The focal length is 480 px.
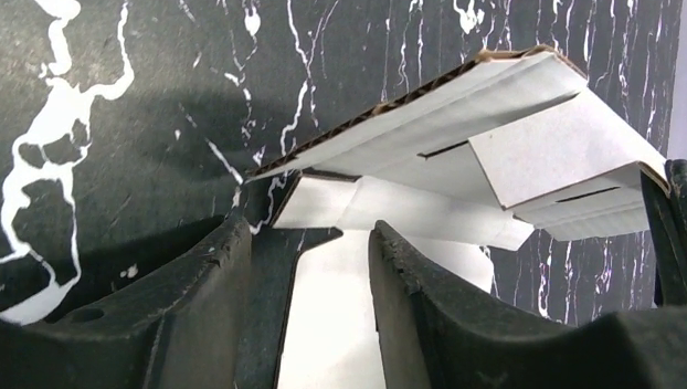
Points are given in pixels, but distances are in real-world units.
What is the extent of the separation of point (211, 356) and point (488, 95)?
0.284 ft

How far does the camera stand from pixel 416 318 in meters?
0.08

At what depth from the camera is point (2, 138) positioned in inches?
3.92

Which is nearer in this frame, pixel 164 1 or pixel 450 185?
pixel 164 1

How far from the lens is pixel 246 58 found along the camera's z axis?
145 millimetres

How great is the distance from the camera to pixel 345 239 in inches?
7.34

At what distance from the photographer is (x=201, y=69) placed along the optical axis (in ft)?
0.44

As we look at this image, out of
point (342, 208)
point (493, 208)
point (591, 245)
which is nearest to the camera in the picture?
point (342, 208)

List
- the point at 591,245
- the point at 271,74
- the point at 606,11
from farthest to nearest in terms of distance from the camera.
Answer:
the point at 591,245 → the point at 606,11 → the point at 271,74

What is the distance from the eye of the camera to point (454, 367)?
0.06 m

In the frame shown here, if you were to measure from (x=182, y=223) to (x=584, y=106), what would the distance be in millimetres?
113

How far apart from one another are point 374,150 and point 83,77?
0.272ft

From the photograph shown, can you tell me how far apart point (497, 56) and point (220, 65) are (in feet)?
0.26

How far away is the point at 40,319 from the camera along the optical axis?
11.0 centimetres

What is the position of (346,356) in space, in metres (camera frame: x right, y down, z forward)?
(0.001, 0.064, 0.194)

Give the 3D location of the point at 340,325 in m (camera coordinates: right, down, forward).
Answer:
(-0.001, 0.051, 0.189)

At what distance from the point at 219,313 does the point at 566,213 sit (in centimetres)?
19.1

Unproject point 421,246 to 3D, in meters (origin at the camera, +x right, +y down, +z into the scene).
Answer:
(0.035, 0.024, 0.224)

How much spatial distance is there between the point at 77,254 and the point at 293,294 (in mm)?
76

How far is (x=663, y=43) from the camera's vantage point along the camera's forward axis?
562 millimetres

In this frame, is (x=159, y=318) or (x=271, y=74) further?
(x=271, y=74)

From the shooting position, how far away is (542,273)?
1.147ft

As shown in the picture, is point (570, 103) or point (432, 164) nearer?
point (570, 103)
